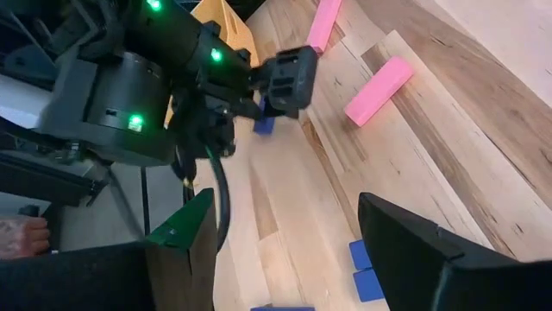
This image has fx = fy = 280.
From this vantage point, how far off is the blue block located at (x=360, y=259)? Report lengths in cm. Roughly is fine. 25 cm
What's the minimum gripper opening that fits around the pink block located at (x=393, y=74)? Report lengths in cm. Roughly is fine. 3 cm
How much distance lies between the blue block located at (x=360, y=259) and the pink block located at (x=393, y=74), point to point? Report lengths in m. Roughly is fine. 0.18 m
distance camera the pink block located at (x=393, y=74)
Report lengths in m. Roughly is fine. 0.28 m
